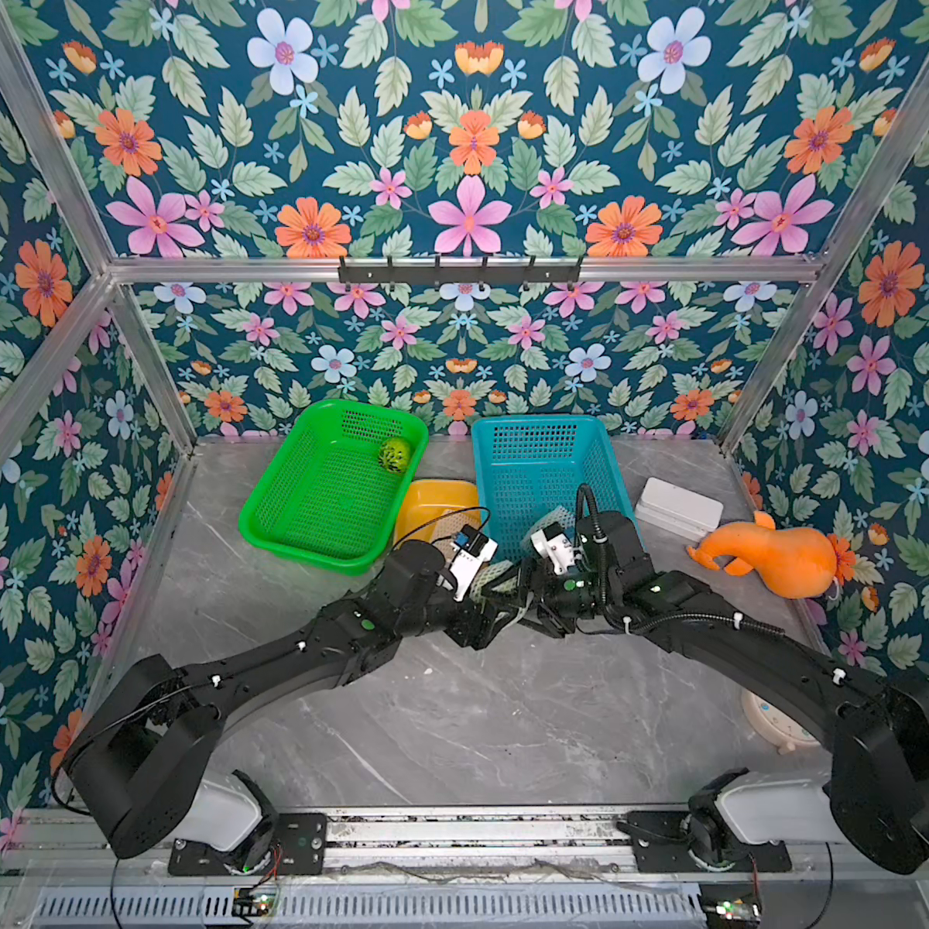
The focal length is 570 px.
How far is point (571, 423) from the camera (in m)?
1.13
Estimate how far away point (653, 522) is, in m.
1.08
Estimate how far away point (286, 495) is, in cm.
109.4
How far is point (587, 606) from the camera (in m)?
0.71
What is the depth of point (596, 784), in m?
0.81
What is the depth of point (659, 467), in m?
1.19
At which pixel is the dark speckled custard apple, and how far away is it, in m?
(393, 456), 1.111 m
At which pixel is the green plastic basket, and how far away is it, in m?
(327, 500), 1.117 m
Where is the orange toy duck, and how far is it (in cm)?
(786, 563), 93.8 cm
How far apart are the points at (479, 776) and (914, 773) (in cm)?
51.3
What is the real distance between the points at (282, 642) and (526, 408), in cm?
81.3
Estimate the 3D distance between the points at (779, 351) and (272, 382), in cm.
97.8
